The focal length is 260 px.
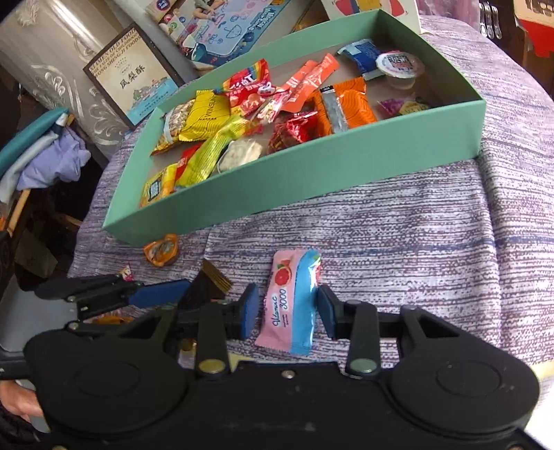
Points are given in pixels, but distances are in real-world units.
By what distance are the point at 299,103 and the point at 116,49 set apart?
0.49m

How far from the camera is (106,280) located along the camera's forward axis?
17.8cm

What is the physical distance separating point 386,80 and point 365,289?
0.716ft

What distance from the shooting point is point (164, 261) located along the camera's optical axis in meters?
0.23

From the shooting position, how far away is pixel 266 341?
0.538 feet

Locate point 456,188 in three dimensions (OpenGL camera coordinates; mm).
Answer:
(124, 30, -158)

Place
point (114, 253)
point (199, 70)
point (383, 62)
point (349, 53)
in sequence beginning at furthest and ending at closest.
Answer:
point (199, 70), point (114, 253), point (349, 53), point (383, 62)

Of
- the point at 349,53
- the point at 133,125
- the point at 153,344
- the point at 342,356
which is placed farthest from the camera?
the point at 133,125

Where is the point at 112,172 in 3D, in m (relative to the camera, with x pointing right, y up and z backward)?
(-0.370, 0.118, -0.446)

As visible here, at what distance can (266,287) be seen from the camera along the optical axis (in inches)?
7.43

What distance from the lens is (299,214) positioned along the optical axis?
8.08 inches

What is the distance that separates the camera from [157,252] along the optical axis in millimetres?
237

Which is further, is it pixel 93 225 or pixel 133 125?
pixel 133 125

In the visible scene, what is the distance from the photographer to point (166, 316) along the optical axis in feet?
0.26

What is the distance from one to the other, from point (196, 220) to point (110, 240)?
0.21 metres

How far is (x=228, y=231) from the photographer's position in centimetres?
23.1

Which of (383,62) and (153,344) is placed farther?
(383,62)

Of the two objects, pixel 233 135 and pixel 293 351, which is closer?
pixel 293 351

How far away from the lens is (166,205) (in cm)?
20.8

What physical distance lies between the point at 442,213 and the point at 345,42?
271mm

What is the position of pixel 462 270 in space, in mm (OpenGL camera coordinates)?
(111, -26, -134)

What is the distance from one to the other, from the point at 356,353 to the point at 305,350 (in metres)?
0.10

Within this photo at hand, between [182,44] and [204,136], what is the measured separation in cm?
29.6
